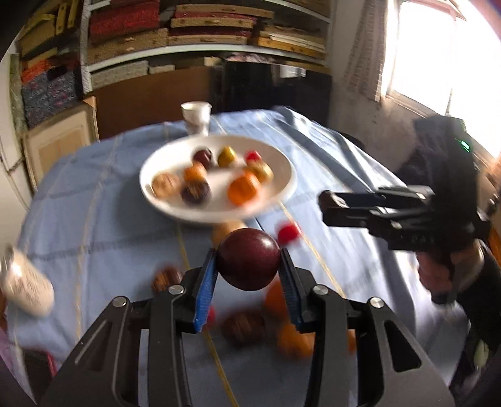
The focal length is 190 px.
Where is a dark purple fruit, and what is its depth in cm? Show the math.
Position in the image: (247, 257)
Edge pixels: (219, 244), (275, 272)
Span in the image = √((275 − 219)² + (272 − 244)²) = 63 px
True span ≈ 3.7 cm
Depth = focal length × true span ÷ span in the image = 190 × 3.7 ÷ 63 = 11.2 cm
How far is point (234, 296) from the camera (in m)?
0.189
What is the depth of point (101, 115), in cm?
85.9
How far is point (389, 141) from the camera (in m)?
1.134
